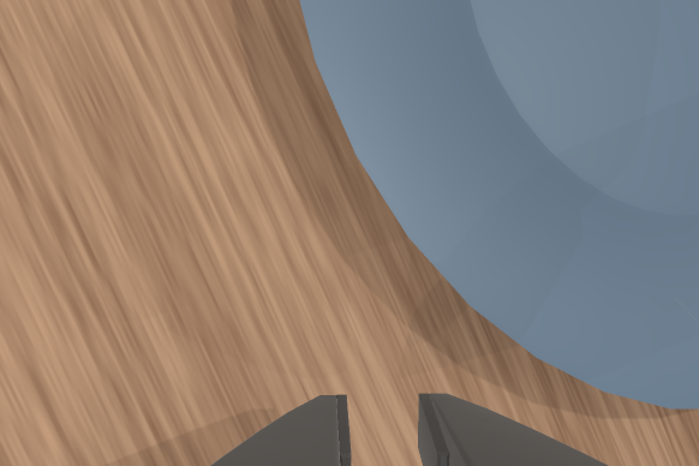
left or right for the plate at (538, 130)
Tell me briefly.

The plate at (538, 130) lies to the gripper's right.

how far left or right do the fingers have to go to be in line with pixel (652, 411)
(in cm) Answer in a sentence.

The left-right offset of pixel (652, 411) with respect to the end effector is 7.3 centimeters to the right.

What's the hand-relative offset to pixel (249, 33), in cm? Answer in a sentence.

Reaching pixel (249, 33) means the fingers travel 2.6 centimeters to the left, 7.1 centimeters up and 3.1 centimeters forward.

